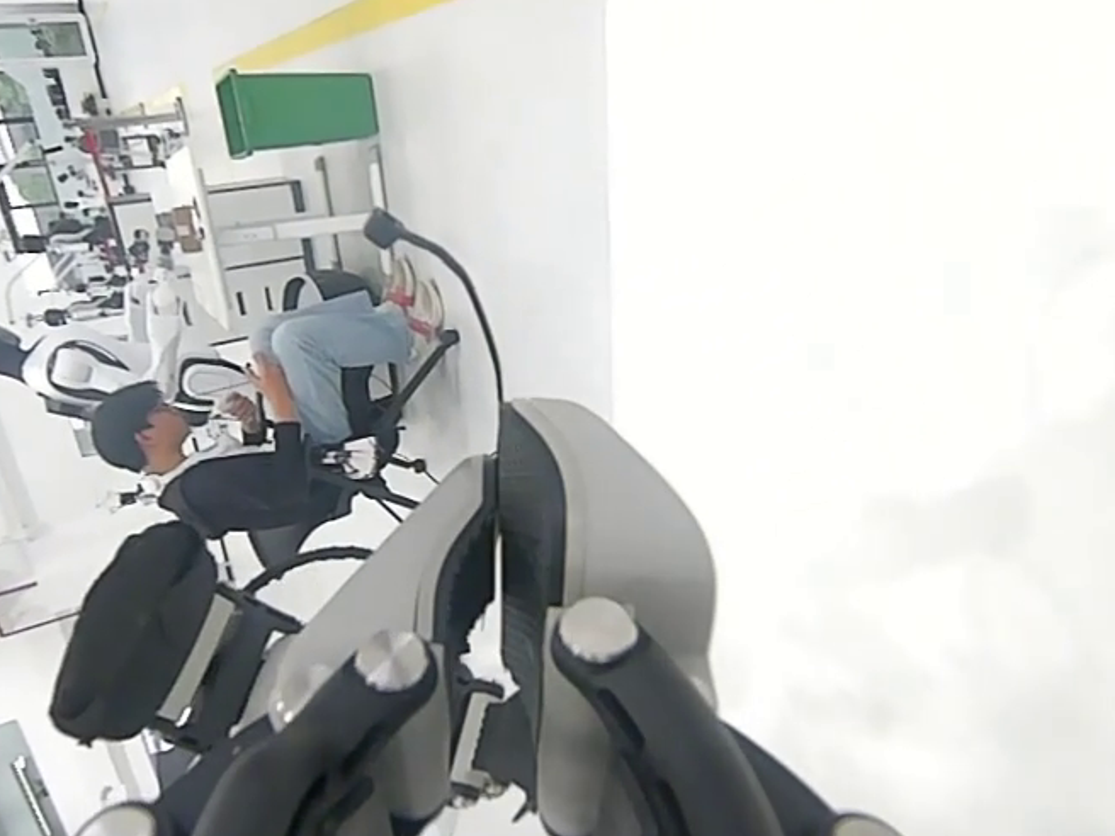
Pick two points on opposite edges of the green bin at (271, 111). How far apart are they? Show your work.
True size ~ 48.6 cm
Opposite edges: (221, 116), (373, 94)
Size in pixels = sqrt((373 - 221)**2 + (116 - 94)**2) = 154 px
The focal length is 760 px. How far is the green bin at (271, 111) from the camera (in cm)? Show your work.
Depth = focal length * true size / size in pixels = 760 * 48.6 / 154 = 239.8 cm
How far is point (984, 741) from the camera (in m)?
0.333
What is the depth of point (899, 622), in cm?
35.7
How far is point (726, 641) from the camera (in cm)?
48.1
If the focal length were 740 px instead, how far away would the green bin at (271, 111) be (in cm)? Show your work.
Depth = focal length * true size / size in pixels = 740 * 48.6 / 154 = 233.5 cm
